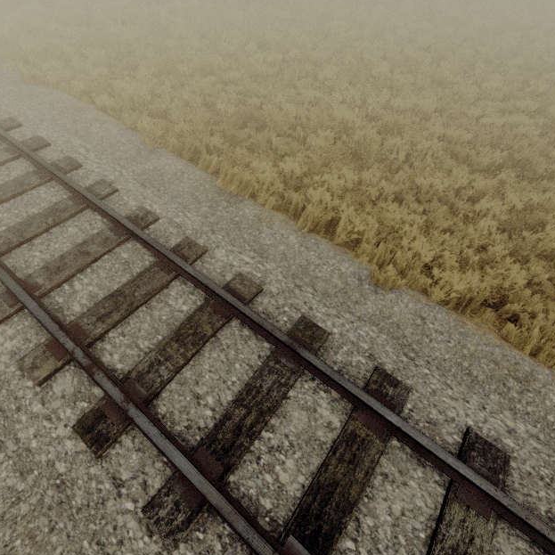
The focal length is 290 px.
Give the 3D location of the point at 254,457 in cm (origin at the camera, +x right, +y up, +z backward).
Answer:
(-23, -178, -280)

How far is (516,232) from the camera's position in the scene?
5.42 metres

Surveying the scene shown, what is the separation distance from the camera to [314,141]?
22.3 ft

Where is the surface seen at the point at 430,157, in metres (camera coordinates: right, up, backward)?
(3.50, 2.74, -6.49)

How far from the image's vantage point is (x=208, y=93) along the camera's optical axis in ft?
27.5

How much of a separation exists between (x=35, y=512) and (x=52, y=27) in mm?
14518

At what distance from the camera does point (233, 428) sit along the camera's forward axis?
9.50 feet

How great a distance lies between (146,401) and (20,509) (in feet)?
4.39

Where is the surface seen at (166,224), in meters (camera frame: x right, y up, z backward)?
(-1.78, 0.84, -4.59)

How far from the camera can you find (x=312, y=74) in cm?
940

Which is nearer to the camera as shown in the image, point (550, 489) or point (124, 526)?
point (124, 526)

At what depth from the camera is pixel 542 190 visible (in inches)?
257

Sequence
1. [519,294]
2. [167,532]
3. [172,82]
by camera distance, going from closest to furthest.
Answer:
[167,532] < [519,294] < [172,82]

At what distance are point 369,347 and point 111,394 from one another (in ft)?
9.51

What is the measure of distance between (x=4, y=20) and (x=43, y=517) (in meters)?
16.4

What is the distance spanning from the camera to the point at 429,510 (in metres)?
2.61

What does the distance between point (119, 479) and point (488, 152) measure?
9.06 metres

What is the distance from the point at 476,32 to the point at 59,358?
18.7 meters

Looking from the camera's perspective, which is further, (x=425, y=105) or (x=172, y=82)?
(x=172, y=82)

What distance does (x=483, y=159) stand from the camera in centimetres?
663

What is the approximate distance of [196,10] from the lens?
12840 millimetres

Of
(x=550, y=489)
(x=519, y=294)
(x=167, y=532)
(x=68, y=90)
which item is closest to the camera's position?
(x=167, y=532)

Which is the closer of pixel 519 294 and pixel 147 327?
pixel 147 327
